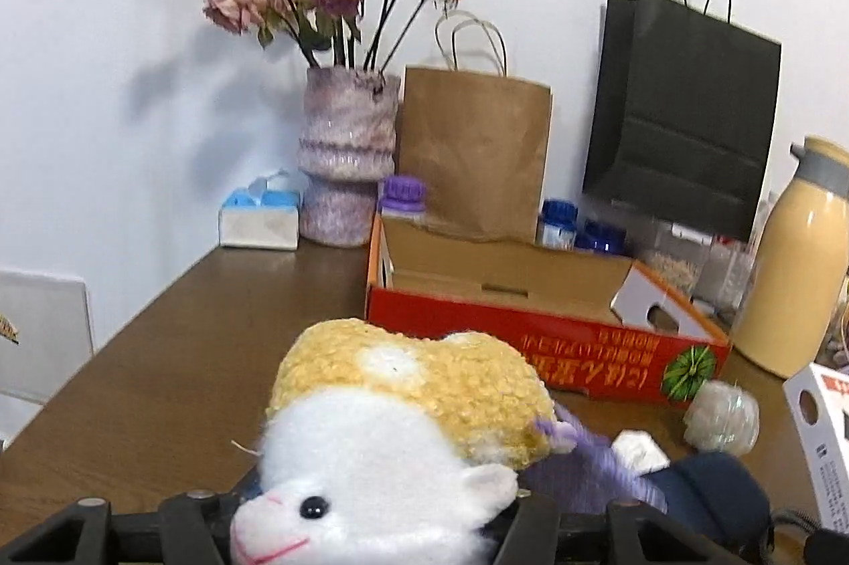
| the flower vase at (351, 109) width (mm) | 123 |
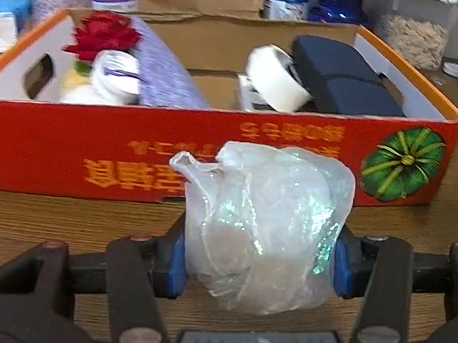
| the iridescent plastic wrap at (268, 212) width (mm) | 45 |
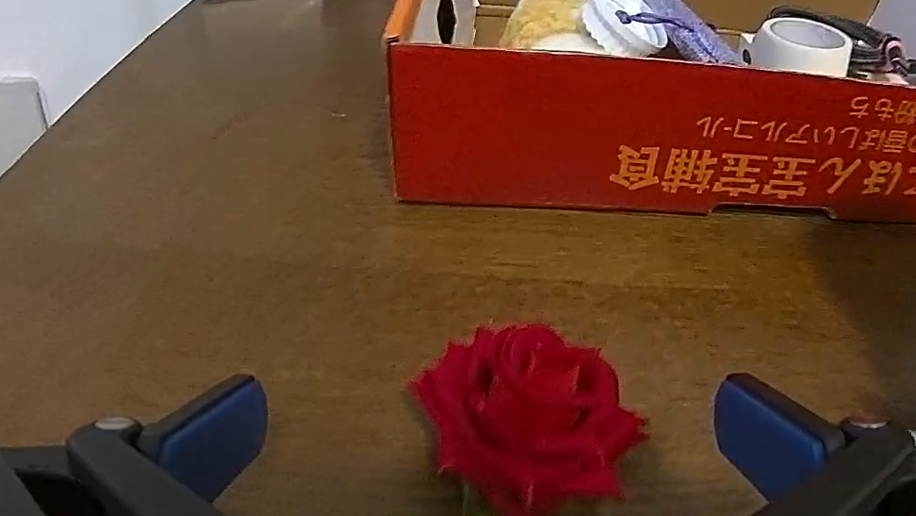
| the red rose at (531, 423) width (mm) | 49 |
